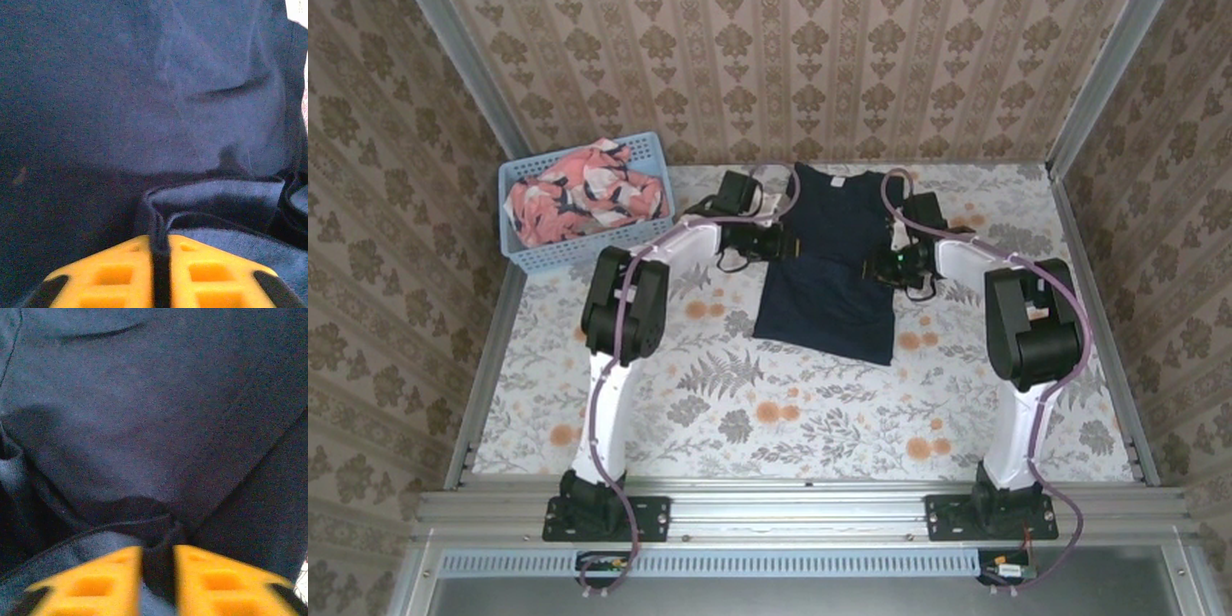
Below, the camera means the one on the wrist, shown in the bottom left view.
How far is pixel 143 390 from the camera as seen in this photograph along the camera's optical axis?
103mm

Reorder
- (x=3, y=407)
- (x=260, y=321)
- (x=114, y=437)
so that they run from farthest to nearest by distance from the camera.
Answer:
(x=3, y=407) → (x=114, y=437) → (x=260, y=321)

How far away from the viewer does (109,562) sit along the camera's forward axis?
77 millimetres

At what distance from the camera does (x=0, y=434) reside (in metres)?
0.129

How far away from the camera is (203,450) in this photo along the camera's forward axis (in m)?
0.095

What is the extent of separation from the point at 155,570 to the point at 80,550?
33 millimetres

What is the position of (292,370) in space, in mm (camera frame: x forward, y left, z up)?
(82, -46, 30)

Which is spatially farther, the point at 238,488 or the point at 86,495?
the point at 86,495

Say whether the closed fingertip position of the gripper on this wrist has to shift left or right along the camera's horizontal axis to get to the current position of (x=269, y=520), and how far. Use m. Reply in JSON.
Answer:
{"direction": "right", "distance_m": 0.038}

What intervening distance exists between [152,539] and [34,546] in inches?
2.47

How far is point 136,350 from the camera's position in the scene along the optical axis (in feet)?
0.339

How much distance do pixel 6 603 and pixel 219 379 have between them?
10.8cm

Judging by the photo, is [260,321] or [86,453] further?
[86,453]

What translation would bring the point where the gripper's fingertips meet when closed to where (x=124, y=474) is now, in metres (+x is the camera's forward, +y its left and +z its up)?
(0.015, 0.014, 0.030)

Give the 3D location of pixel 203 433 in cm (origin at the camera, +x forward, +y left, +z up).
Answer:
(9.5, -1.9, 1.1)

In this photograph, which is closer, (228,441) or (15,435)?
(228,441)

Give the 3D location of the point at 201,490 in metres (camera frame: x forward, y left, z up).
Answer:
(0.095, -0.018, -0.011)

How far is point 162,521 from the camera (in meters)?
0.098

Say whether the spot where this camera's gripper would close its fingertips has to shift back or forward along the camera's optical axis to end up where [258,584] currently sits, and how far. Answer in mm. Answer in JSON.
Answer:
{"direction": "back", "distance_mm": 31}

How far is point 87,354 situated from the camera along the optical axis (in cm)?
11.6

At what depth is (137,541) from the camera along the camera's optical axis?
0.322ft

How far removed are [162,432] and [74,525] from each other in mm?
58

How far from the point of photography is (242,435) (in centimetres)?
8.9

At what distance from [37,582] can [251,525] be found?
81 mm

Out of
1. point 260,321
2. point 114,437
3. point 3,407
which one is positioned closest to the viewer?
point 260,321

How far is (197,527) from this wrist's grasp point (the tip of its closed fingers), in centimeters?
1.9
